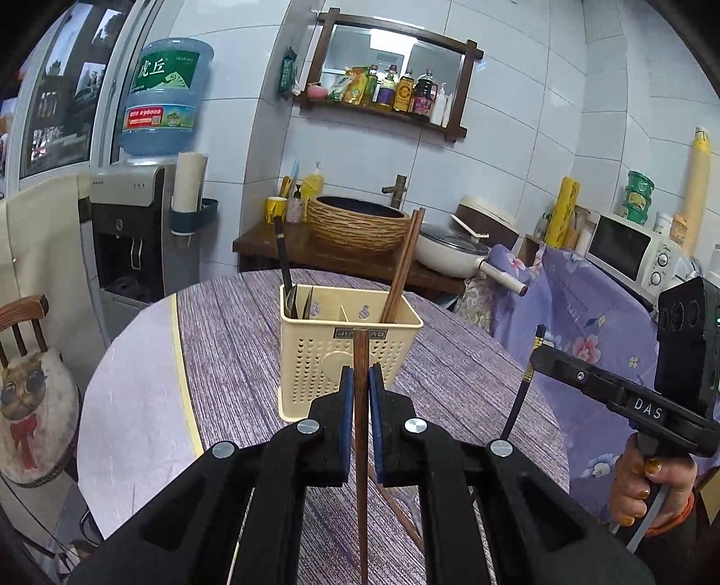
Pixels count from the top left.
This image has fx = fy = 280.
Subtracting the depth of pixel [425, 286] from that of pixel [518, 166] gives 207 mm.
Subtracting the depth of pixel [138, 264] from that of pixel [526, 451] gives -312 mm.
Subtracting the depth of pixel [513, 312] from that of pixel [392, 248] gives 134 mm.
